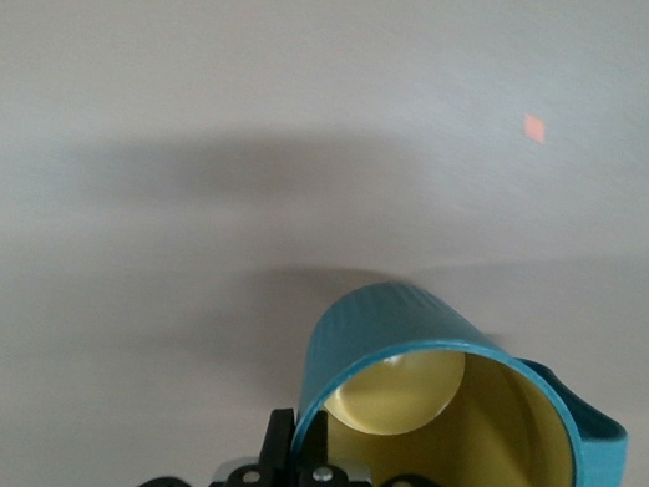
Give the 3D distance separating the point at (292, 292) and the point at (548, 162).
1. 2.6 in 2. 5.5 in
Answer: 2
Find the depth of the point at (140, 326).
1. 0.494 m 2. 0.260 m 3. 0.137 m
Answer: 2
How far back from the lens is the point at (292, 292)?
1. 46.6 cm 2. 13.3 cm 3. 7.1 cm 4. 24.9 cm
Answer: 4
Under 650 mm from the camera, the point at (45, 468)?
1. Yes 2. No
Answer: 1
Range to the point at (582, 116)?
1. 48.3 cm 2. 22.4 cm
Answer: 2
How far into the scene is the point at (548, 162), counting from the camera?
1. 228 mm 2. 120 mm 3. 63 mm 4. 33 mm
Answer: 1
